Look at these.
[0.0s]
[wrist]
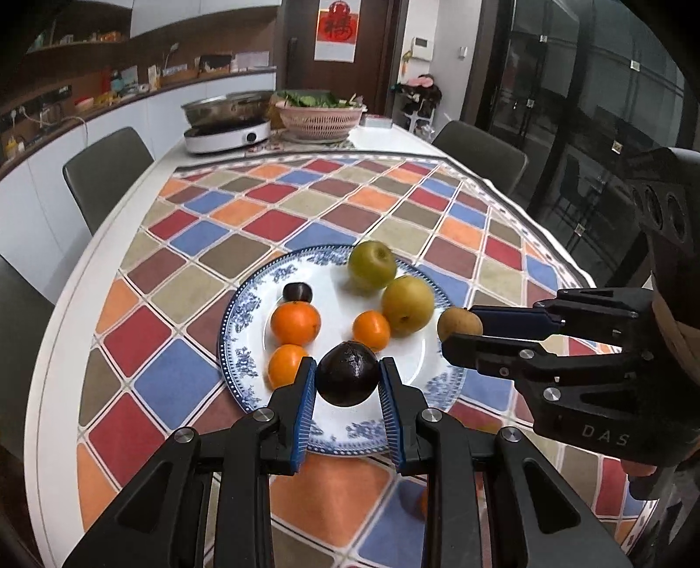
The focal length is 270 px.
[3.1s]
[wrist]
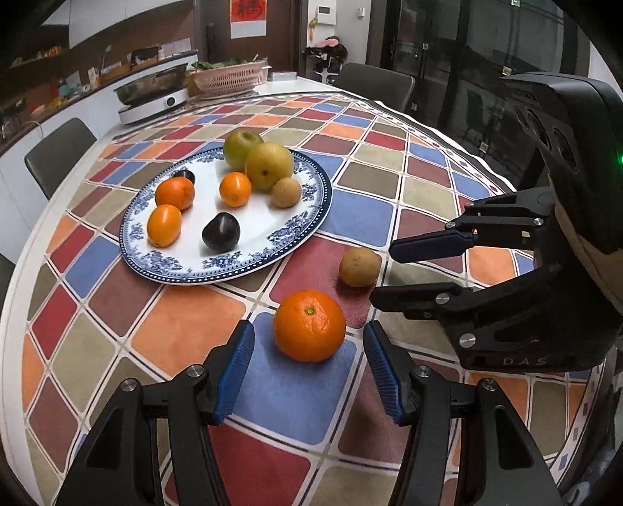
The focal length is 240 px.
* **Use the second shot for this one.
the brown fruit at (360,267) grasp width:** 1.1 inches
